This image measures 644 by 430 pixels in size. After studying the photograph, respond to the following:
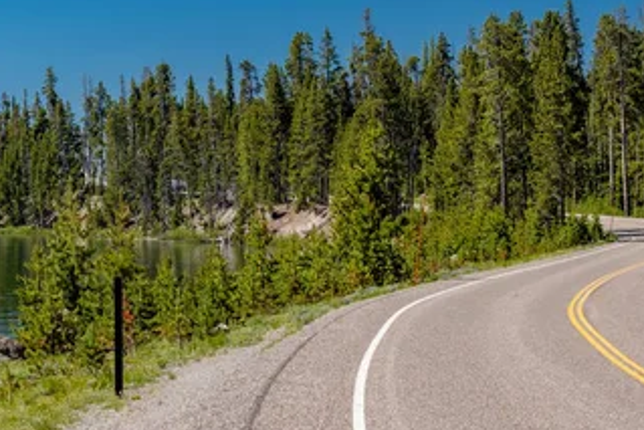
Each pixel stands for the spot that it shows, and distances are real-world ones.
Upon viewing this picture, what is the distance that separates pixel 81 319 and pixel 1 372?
4.06m

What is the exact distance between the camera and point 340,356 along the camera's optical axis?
15.5 metres

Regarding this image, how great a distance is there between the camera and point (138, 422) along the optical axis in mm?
12163

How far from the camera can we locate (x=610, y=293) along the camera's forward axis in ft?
85.6

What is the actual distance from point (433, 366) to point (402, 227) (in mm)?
36004

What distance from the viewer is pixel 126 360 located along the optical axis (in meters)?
20.3

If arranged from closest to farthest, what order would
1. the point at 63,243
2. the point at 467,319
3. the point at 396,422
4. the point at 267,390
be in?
the point at 396,422
the point at 267,390
the point at 467,319
the point at 63,243

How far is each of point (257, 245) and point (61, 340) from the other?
1261 cm

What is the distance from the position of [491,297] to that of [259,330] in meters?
6.97

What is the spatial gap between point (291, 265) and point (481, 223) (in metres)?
18.7

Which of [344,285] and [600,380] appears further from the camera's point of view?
[344,285]

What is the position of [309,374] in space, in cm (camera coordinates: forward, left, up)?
(1379, 20, -251)

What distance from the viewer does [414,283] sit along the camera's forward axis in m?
32.4

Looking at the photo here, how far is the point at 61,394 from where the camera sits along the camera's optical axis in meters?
16.1

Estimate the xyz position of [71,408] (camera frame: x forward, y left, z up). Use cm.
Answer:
(1387, 402, -311)

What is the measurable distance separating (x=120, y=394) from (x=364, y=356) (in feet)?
13.9

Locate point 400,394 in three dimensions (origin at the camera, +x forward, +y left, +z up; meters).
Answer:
(11.93, -1.05, -2.43)

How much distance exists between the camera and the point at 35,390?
18.3 m

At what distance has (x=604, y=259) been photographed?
1563 inches

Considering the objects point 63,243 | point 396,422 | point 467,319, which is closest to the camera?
point 396,422

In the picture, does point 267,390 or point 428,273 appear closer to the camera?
point 267,390

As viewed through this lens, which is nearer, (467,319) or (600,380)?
(600,380)

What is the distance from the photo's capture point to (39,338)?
3158cm
